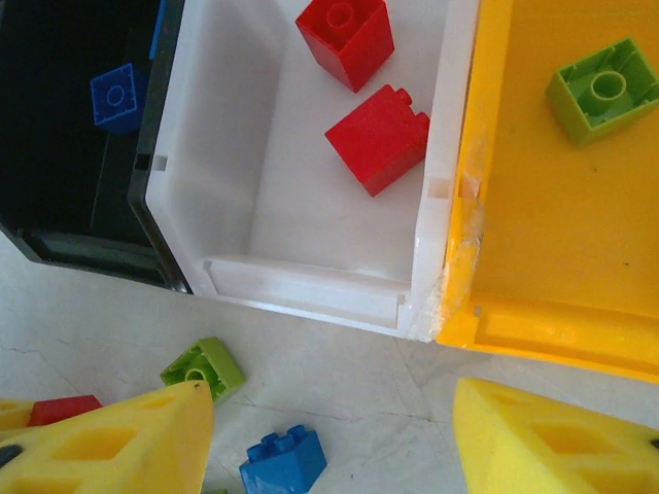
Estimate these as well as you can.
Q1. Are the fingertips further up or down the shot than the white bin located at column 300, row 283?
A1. The fingertips are further down in the shot.

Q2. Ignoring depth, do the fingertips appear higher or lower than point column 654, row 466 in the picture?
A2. The fingertips are higher in the picture.

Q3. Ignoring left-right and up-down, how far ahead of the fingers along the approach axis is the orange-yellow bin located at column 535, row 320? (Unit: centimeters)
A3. The orange-yellow bin located at column 535, row 320 is 5.5 centimeters ahead.

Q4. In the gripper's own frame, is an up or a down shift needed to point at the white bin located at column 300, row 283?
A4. In gripper coordinates, pointing straight at the white bin located at column 300, row 283 requires the gripper to move down.

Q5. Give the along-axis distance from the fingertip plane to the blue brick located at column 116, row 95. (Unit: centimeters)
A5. 19.8 centimeters or so.

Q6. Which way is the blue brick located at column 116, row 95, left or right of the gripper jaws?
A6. Hmm, left.

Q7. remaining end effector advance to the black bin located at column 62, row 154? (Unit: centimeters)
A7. Close to 17.7 centimeters.

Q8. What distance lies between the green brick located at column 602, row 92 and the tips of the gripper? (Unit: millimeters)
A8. The green brick located at column 602, row 92 is 180 millimeters away.

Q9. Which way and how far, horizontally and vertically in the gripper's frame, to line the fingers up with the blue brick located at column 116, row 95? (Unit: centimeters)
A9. Aligning the claw with the blue brick located at column 116, row 95 in the gripper's frame takes 13.2 centimeters to the left and 4.8 centimeters up.

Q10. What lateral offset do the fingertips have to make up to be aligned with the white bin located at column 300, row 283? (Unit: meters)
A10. It's 0.013 meters to the left.

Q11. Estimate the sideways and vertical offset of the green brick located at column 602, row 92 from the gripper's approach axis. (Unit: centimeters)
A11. It's 12.0 centimeters to the right and 5.6 centimeters up in the gripper's frame.

